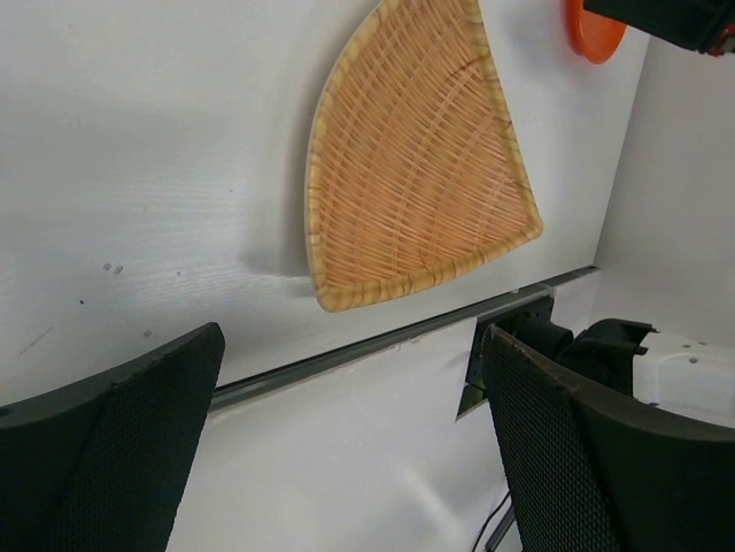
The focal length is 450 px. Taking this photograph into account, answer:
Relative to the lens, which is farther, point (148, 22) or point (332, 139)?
point (332, 139)

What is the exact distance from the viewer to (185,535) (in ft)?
0.925

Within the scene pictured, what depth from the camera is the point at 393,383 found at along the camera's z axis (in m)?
0.399

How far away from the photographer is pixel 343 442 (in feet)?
1.222

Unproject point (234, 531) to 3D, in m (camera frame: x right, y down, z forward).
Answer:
(-0.092, 0.175, 0.312)

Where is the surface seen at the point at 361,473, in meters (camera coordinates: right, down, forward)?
(-0.006, 0.174, 0.405)

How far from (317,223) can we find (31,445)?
198 millimetres

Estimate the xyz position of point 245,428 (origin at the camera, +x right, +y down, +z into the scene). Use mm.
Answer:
(-79, 96, 291)

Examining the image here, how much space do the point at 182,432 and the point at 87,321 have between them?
12.9 centimetres

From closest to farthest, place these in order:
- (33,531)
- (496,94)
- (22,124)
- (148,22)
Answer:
1. (33,531)
2. (22,124)
3. (148,22)
4. (496,94)

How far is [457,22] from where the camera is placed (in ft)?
0.971

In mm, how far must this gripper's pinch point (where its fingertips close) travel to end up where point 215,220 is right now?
131

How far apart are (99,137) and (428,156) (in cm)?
22.4

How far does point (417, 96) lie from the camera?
0.315m

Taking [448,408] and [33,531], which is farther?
[448,408]

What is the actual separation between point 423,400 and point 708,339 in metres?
0.502

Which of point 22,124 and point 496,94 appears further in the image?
point 496,94

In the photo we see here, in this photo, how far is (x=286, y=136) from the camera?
26.1 cm

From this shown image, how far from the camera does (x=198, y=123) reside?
22.3 centimetres

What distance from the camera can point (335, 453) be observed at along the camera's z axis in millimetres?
370

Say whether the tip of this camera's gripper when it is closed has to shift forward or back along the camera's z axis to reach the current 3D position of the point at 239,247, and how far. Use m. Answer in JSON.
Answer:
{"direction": "forward", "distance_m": 0.110}

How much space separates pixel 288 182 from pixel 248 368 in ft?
0.394

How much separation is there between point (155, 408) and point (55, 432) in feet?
0.108

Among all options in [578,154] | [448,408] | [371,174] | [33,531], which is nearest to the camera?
[33,531]

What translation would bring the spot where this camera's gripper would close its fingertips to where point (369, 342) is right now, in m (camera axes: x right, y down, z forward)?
(0.007, 0.034, 0.221)

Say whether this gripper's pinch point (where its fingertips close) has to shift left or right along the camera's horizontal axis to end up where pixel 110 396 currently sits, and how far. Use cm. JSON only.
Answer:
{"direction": "left", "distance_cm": 4.3}

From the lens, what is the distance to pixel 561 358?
1.600ft
